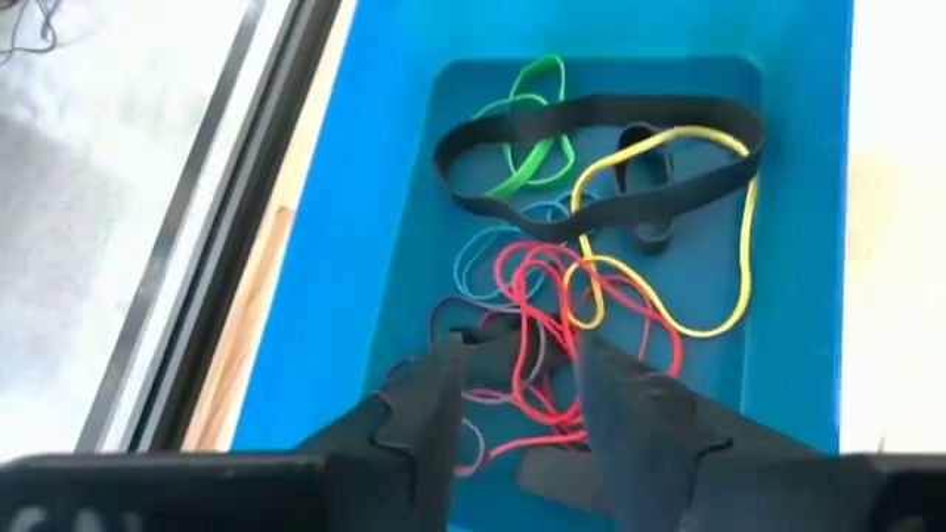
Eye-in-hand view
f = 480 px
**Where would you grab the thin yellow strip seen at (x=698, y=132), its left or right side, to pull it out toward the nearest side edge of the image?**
right

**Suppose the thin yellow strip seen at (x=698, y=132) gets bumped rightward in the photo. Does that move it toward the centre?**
no

